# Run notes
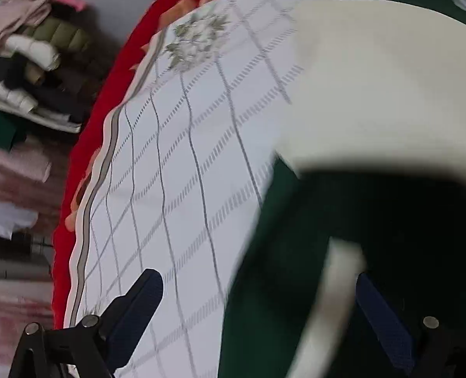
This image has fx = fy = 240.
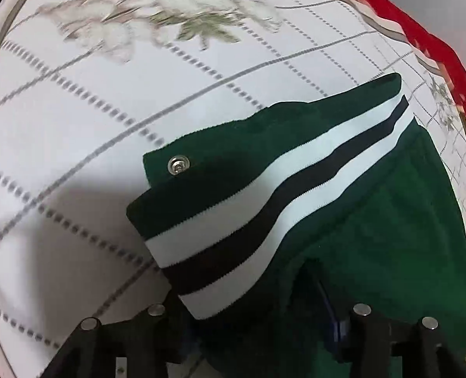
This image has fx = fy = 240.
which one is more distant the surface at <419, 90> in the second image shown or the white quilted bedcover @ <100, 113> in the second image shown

the surface at <419, 90> in the second image shown

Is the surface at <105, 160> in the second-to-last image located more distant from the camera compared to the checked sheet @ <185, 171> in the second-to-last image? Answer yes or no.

yes

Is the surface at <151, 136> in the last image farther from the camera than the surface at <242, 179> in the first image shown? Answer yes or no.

no

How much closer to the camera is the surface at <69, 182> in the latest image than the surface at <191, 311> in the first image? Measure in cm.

9.7 centimeters

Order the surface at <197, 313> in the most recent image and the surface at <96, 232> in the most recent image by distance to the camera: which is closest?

the surface at <197, 313> in the most recent image

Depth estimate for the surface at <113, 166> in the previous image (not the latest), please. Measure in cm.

approximately 34.2 centimeters

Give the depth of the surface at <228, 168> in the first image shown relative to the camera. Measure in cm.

approximately 22.5 centimeters

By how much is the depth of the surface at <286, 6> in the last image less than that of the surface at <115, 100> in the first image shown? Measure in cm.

22.9 centimeters

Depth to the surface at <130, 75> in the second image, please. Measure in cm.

approximately 12.0 centimeters

